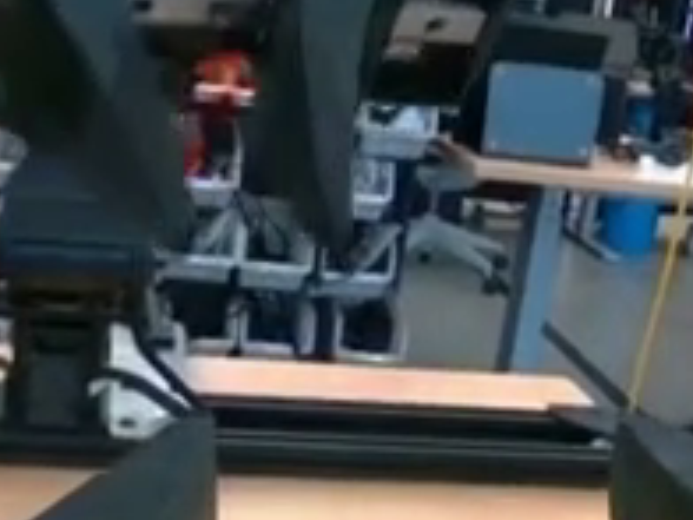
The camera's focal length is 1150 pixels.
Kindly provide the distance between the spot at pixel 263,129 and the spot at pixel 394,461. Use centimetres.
Around 41.9 centimetres
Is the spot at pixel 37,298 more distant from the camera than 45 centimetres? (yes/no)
Yes
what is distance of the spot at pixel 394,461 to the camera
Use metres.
Around 0.668 metres
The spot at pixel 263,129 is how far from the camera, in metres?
Around 0.279 metres
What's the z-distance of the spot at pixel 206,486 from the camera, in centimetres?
Around 9.3 centimetres
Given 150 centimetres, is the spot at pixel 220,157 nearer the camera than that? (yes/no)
No
